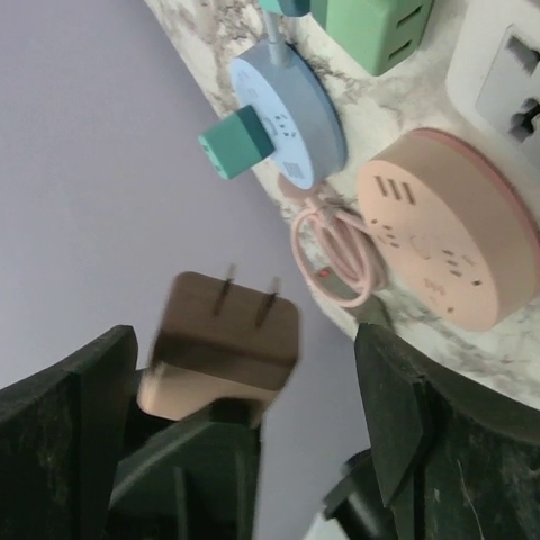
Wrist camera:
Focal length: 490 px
To get the round blue socket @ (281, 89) sliding toward the round pink power strip, which side of it do I hit, left or right, camera view?
A. left
B. right

A. left

Which would be the incorrect pick if the instruction was 'take the one on the left in this view', the round pink power strip or the teal plug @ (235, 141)?
A. the teal plug
B. the round pink power strip

B. the round pink power strip

If this photo were converted to a disparity image with closer points shown lighter, which would be darker, the round pink power strip or the teal plug?
A. the round pink power strip
B. the teal plug

B. the teal plug

